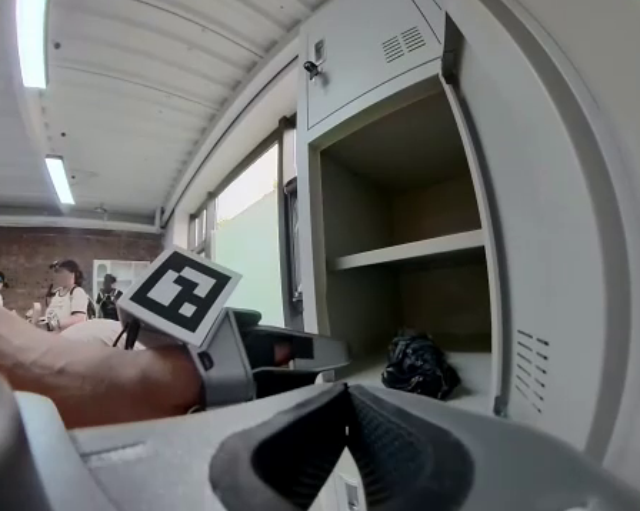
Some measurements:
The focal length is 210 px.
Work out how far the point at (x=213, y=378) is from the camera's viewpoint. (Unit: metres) ~0.105 metres.
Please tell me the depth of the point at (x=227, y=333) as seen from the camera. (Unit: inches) ~5.0 inches.
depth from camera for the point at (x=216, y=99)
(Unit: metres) ~1.772 metres.
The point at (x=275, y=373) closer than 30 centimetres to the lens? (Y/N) Y.
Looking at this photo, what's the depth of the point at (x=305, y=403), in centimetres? ~7.5 centimetres.
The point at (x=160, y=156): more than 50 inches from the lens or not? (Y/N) Y.
